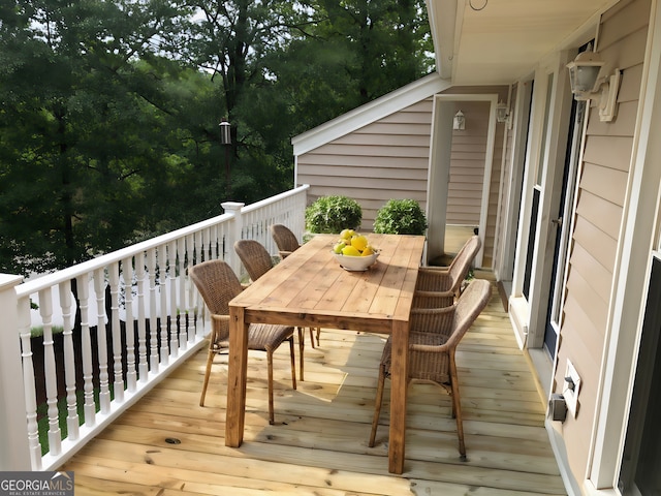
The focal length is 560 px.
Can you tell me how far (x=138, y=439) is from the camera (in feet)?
9.41

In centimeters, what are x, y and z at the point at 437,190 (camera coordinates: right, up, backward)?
(134, 72, -696)

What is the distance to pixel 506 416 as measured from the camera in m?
3.18

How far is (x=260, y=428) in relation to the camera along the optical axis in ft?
9.84

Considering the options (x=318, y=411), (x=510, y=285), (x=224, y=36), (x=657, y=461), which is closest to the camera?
(x=657, y=461)

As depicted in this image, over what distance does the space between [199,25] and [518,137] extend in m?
10.2

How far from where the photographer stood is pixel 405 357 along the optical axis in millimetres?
2537

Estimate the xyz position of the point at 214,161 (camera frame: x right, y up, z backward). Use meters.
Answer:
(-2.93, 2.18, -14.02)

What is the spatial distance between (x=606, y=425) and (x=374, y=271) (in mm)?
1643

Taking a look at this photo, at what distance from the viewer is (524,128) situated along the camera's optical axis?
215 inches

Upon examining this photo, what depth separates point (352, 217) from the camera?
6.56 m

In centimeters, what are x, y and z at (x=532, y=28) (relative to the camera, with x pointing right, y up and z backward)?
(116, 126, -320)

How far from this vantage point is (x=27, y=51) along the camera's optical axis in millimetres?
10992

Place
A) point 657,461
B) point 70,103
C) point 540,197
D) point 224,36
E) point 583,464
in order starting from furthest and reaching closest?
point 224,36 > point 70,103 > point 540,197 > point 583,464 > point 657,461

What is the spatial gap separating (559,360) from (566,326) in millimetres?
203

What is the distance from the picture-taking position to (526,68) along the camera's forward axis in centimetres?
504

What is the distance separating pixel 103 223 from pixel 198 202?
2226 mm

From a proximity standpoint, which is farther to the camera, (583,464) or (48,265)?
(48,265)

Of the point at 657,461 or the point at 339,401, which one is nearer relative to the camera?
the point at 657,461

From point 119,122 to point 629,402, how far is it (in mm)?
12509

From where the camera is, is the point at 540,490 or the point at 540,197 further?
the point at 540,197

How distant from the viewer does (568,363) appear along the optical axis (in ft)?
9.07

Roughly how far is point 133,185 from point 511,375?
11.5 metres
